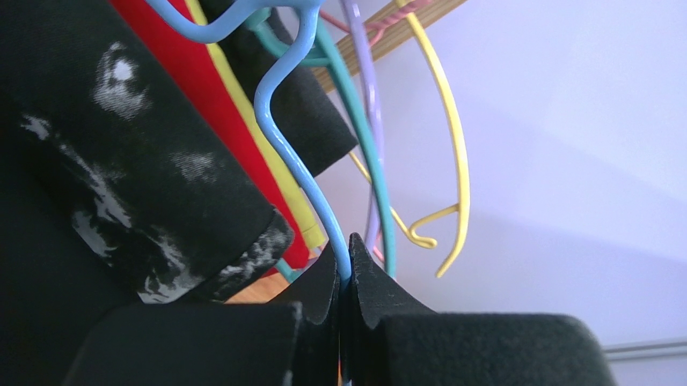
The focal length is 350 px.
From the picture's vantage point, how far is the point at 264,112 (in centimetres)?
9.8

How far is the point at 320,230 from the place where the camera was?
300mm

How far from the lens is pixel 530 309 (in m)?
0.829

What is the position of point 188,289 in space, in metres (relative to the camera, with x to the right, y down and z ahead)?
(-0.099, 0.057, 0.214)

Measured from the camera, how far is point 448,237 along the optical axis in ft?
2.435

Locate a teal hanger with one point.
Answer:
(387, 241)

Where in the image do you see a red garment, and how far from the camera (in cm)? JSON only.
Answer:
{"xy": [211, 96], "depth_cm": 21.9}

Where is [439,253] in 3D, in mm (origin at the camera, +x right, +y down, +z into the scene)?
(203, 128, 774)

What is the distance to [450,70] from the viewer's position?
53.4 centimetres

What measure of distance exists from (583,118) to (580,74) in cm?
7.2

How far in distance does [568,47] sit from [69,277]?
1.962 feet

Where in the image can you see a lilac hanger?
(364, 62)

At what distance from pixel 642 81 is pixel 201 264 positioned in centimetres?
61.7

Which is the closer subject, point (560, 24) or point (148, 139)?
point (148, 139)

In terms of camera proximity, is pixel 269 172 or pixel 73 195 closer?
pixel 73 195

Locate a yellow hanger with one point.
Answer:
[455,145]

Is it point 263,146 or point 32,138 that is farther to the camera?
point 263,146

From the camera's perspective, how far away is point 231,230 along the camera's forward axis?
18.6 cm

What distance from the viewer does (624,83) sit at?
0.497 m

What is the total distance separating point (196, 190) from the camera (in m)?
0.176

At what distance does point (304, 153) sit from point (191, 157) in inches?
6.03
